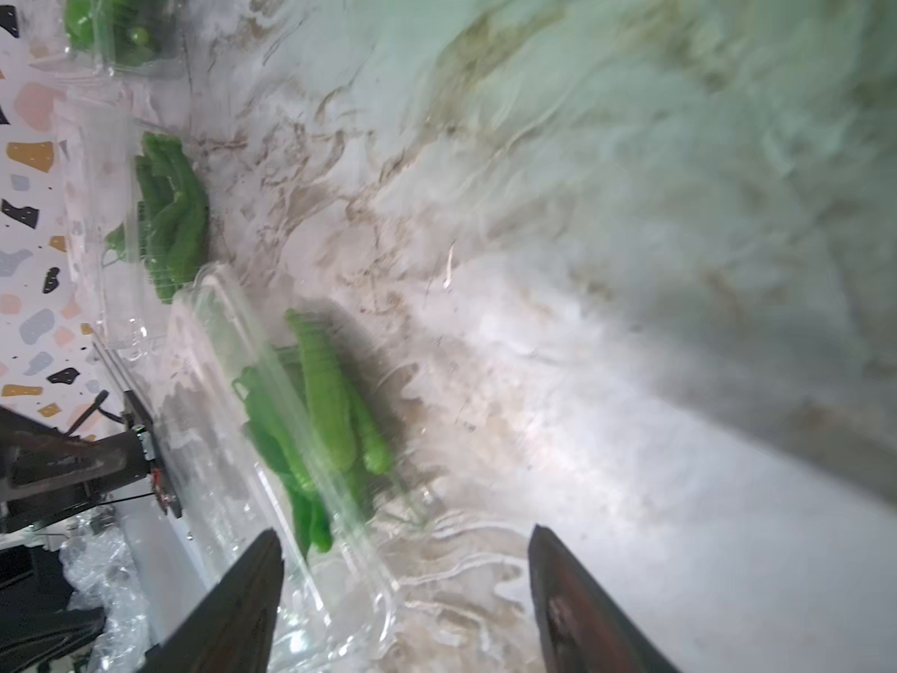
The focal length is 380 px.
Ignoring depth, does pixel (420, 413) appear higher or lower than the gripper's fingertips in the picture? Higher.
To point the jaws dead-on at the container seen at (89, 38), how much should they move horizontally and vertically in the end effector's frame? Left by 24.5 centimetres / up by 14.8 centimetres.
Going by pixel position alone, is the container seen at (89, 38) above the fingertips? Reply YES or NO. YES.
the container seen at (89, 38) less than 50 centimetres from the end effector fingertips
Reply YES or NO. YES.
